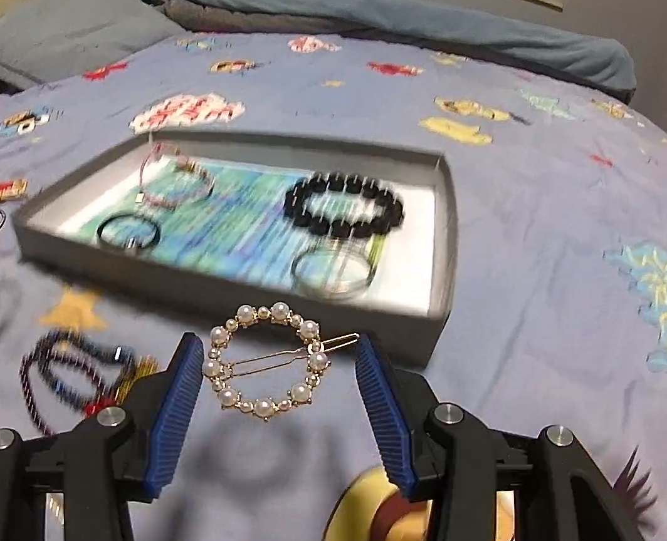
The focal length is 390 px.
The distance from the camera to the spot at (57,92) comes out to 55.3 centimetres.
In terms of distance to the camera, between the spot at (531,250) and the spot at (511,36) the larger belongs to the spot at (511,36).
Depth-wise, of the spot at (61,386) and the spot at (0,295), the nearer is the spot at (61,386).
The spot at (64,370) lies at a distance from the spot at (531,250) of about 31.5 centimetres.
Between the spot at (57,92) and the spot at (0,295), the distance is 59.4 centimetres.
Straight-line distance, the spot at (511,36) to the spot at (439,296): 114.8 centimetres.
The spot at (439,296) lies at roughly 19.3 centimetres from the camera.
